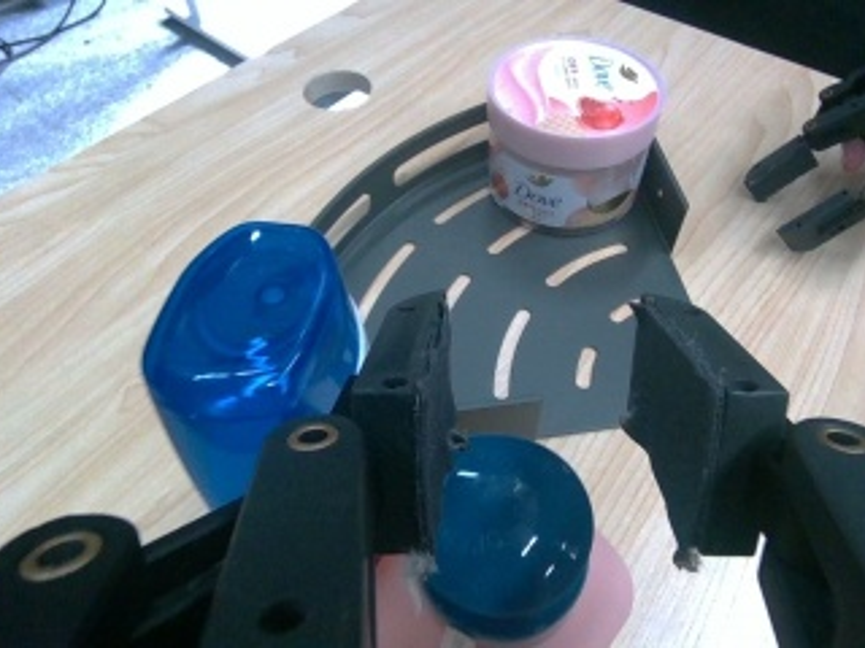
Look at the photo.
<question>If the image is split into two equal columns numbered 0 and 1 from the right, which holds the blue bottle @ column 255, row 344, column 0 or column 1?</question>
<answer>Column 1.</answer>
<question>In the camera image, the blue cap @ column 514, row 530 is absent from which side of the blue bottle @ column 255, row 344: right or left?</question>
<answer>Left.</answer>
